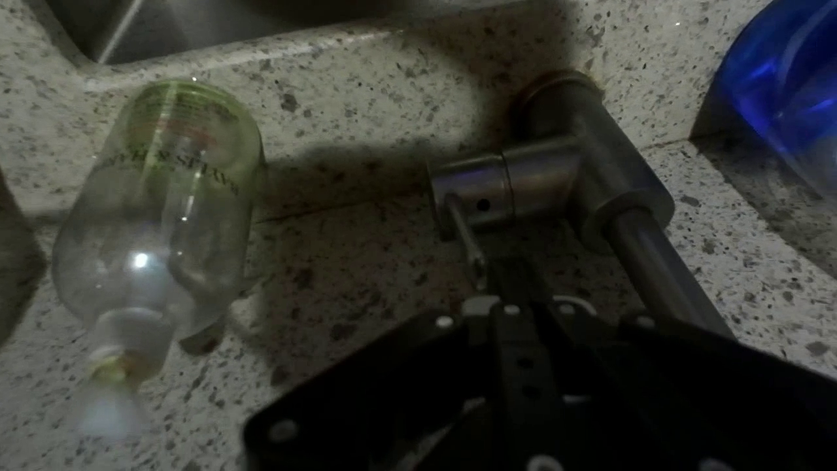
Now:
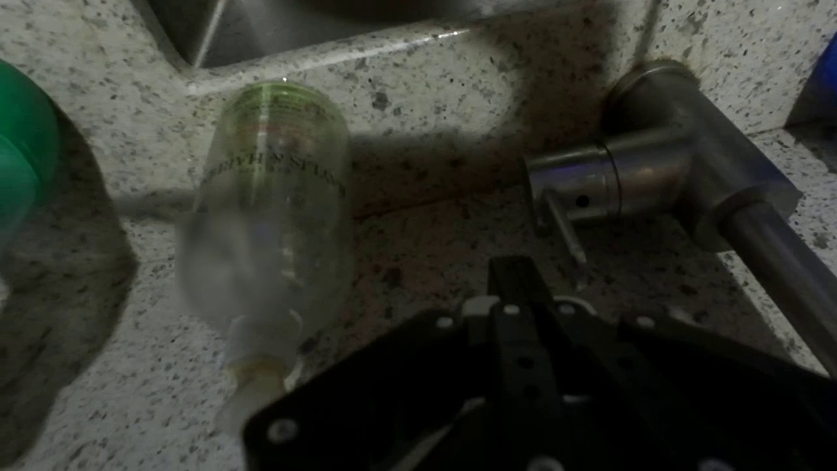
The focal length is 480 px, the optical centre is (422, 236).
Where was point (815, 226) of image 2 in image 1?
[705, 232]
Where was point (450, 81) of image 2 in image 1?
[358, 85]
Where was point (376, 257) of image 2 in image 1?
[291, 258]
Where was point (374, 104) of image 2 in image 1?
[283, 106]
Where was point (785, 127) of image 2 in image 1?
[690, 138]
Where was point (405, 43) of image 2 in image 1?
[310, 46]
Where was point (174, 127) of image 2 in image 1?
[75, 123]
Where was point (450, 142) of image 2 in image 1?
[364, 145]
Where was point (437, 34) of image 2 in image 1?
[341, 38]
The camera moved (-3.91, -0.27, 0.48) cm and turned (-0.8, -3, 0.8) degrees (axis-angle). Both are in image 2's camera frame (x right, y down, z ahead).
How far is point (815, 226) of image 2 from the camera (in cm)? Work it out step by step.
Same point in image 1: (705, 232)
Lens distortion: small
With the camera's turn undone = (705, 232) rotated by (0.8, 3, -0.8) degrees = (740, 221)
Disparity in x = 740 - 815 = -75 px
Pixels from centre = 740 - 422 = 318 px
Depth = (focal length * move right - pixels from centre * move ahead) / disparity = (480 * (-3.91) - 318 * 0.48) / (-75) = (-1876.8 - 152.64) / (-75) = -2029.44 / (-75) = 27.1 cm
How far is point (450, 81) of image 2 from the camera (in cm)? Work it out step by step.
Same point in image 1: (358, 85)
Lens distortion: small
With the camera's turn undone = (358, 85) rotated by (0.8, 3, -0.8) degrees = (381, 79)
Disparity in x = 381 - 450 = -69 px
Pixels from centre = 381 - 422 = -41 px
Depth = (focal length * move right - pixels from centre * move ahead) / disparity = (480 * (-3.91) - (-41) * 0.48) / (-69) = (-1876.8 - (-19.68)) / (-69) = -1857.12 / (-69) = 26.9 cm
